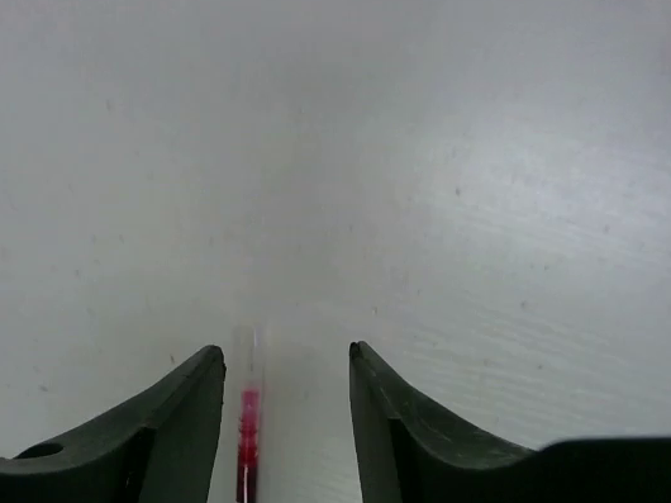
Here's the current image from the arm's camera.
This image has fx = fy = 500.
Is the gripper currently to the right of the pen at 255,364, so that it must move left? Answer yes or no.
Yes.
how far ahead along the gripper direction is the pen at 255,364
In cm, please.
4.0 cm along the approach axis.
